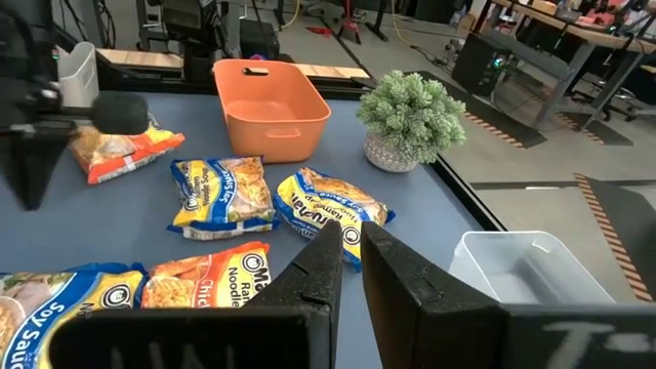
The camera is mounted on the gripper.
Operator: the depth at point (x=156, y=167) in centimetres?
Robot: 42.9
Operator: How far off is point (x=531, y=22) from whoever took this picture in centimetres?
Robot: 325.0
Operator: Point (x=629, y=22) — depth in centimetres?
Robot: 267.7
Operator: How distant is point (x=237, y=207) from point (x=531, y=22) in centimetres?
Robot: 392.6
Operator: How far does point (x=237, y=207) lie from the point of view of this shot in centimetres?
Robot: 35.6
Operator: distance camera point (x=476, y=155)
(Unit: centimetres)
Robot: 243.9
